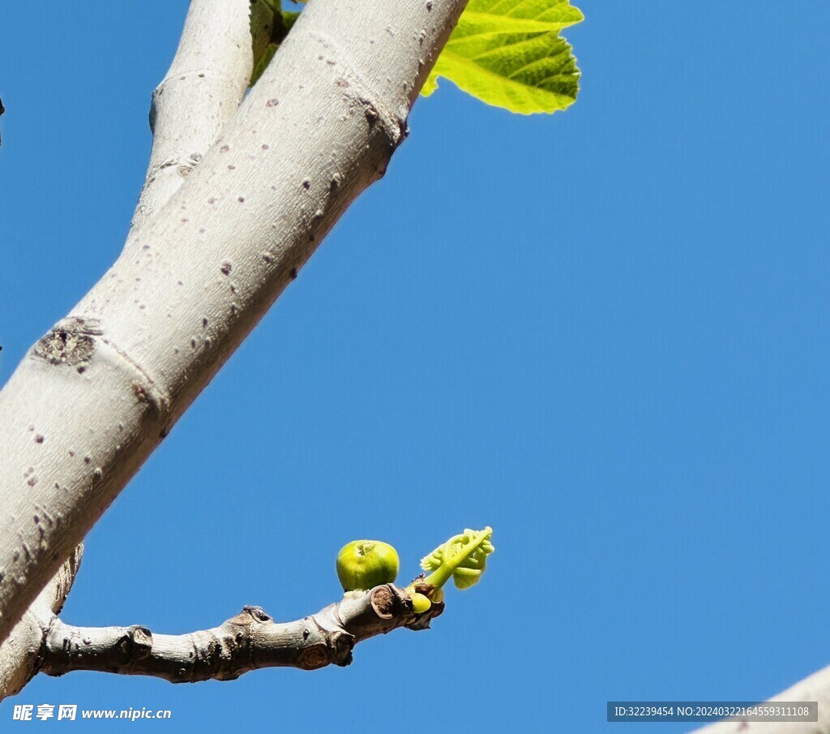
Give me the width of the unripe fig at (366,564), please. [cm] 1.7cm.
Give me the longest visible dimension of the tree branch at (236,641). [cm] 10.7cm.
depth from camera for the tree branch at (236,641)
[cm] 37.6cm.
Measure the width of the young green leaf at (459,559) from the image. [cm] 1.4cm.
